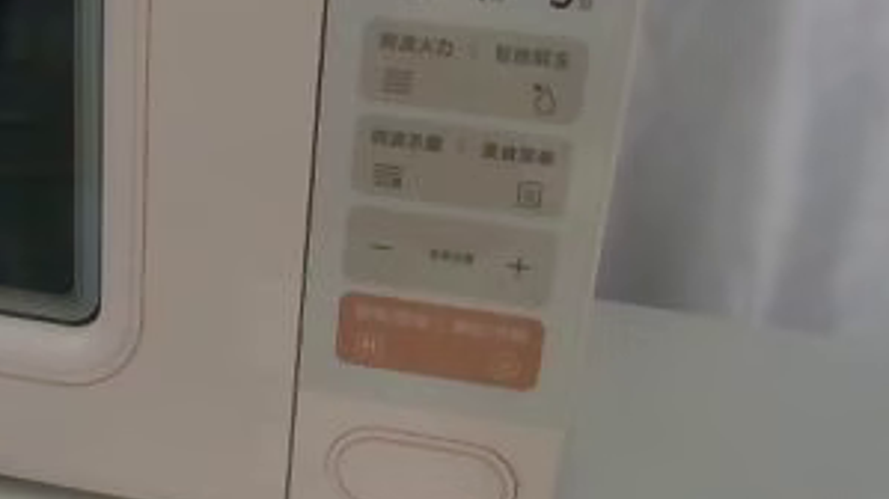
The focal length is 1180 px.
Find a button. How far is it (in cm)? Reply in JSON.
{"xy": [411, 473], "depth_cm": 35.7}
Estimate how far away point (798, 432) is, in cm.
48.6
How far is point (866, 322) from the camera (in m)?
0.656
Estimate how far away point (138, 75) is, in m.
0.330
